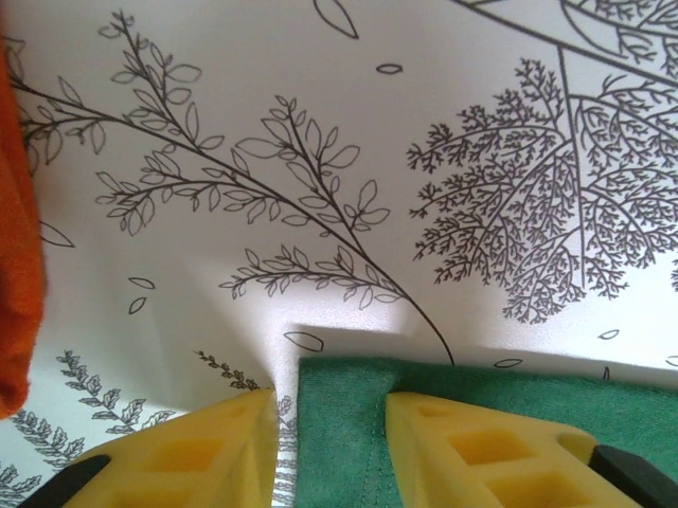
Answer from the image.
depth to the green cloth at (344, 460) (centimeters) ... 9.9
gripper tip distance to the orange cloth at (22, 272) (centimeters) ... 6.9
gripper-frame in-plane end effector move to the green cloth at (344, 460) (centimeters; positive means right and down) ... [-0.1, 1.6]
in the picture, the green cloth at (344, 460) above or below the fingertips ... below
